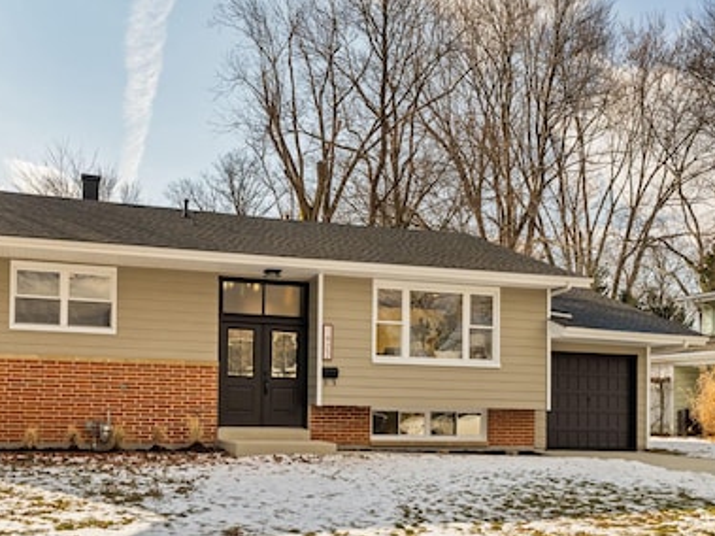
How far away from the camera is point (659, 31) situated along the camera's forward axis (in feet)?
105

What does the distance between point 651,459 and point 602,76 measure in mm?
16994

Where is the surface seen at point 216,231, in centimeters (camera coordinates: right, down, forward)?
(-257, -67, 1616)

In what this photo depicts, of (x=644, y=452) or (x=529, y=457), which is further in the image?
(x=644, y=452)

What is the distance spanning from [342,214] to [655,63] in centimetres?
1223

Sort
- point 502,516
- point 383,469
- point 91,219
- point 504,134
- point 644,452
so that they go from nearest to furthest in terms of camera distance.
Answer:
point 502,516
point 383,469
point 91,219
point 644,452
point 504,134

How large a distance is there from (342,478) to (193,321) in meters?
4.55

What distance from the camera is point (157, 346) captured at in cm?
1468

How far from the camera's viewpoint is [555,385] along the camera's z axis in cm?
1872

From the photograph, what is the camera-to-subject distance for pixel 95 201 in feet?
56.8

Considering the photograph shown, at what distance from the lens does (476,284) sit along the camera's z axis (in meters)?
16.6

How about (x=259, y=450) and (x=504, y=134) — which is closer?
(x=259, y=450)

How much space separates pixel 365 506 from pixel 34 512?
11.3 feet

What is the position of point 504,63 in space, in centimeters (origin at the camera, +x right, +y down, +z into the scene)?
(479, -668, 2953)

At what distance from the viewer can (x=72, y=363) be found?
14.0m

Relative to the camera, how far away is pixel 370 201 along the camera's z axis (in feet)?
98.8

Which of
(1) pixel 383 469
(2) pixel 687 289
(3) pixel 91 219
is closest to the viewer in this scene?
(1) pixel 383 469

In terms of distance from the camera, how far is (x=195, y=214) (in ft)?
56.9

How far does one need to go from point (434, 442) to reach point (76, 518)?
30.3ft

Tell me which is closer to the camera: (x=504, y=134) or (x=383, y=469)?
(x=383, y=469)

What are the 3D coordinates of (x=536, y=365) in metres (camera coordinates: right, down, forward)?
(3.38, 1.84, 17.08)

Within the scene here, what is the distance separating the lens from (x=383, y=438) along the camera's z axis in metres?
16.4

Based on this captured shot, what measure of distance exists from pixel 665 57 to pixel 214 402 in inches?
933
